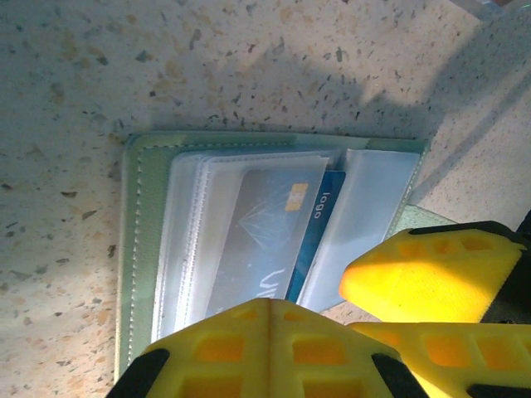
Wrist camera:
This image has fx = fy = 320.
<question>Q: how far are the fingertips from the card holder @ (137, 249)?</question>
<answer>1.7 inches</answer>
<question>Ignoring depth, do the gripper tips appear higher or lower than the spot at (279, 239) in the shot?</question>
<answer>lower</answer>
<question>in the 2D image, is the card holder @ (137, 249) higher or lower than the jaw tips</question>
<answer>higher</answer>
